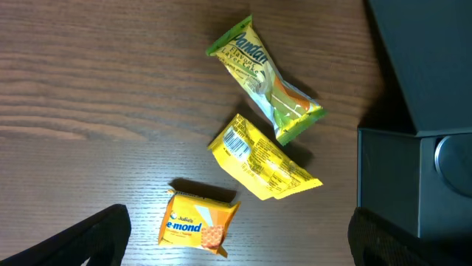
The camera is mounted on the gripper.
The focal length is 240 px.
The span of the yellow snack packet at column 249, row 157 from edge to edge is 4.8 cm.
